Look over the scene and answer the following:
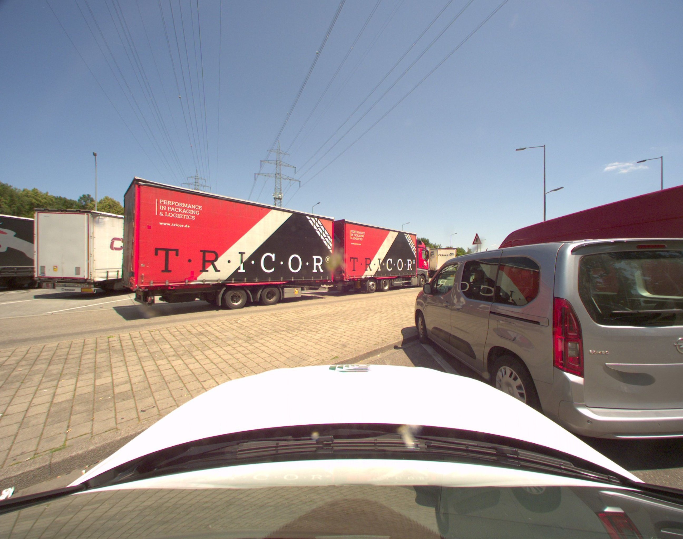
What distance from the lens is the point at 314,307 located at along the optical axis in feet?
28.4

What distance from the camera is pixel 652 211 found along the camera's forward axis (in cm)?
338

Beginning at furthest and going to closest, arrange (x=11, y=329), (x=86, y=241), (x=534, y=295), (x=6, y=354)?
(x=86, y=241)
(x=11, y=329)
(x=6, y=354)
(x=534, y=295)

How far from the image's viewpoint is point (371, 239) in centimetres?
1510

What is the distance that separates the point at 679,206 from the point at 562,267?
8.35ft

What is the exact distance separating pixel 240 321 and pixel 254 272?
139 inches

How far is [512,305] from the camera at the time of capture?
8.22ft

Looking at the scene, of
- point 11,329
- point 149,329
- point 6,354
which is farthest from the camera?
point 11,329

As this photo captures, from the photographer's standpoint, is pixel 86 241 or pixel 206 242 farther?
pixel 86 241

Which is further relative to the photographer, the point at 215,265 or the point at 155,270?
the point at 215,265

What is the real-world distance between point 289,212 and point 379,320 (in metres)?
6.47

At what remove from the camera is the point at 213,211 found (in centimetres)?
875

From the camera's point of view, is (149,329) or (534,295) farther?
(149,329)

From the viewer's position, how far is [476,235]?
16927 mm

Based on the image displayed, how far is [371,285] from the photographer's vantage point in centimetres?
1513

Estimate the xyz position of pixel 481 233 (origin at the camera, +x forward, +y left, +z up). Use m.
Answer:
(16.72, -8.82, 2.26)

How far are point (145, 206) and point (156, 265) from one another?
170cm

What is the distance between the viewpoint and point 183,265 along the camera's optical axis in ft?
26.5

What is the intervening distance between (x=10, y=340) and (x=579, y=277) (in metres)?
9.56

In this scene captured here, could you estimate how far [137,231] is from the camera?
7.26 metres

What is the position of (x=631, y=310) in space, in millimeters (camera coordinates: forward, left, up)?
(2021, -2254, -334)

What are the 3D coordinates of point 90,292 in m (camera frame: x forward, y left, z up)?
(11.78, 11.80, -1.12)

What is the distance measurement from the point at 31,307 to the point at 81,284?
2031mm
